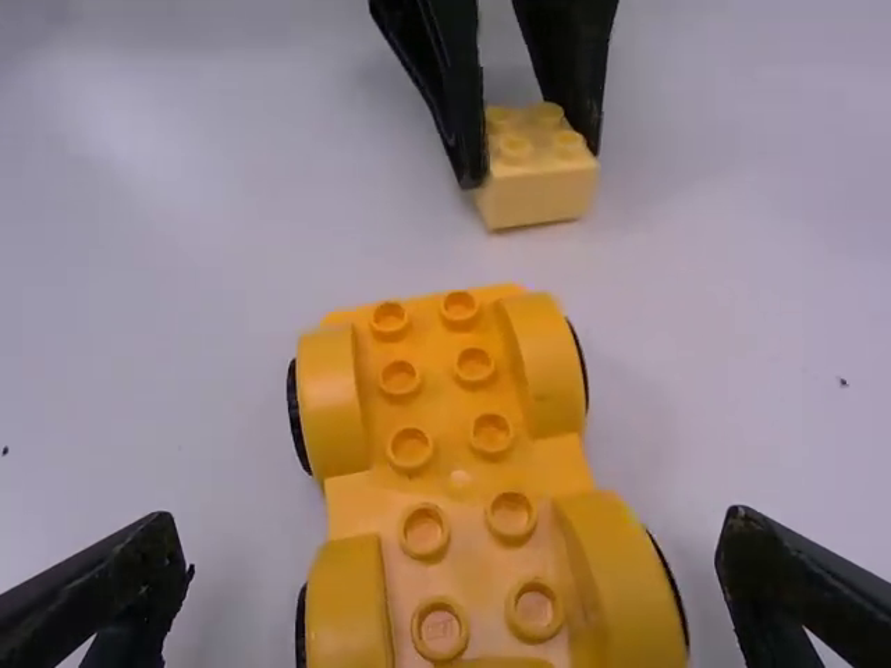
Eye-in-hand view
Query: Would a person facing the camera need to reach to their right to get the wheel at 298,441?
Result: Yes.
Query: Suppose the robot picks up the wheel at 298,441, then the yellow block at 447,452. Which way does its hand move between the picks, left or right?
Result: Right.
